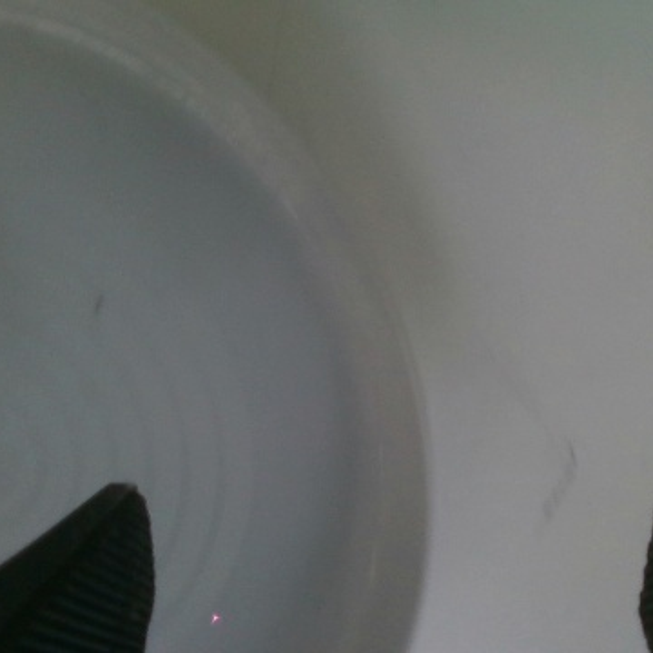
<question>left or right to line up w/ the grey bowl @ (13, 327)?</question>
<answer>My answer: left.</answer>
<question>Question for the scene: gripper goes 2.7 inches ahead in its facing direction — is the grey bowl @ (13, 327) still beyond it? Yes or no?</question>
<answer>no</answer>
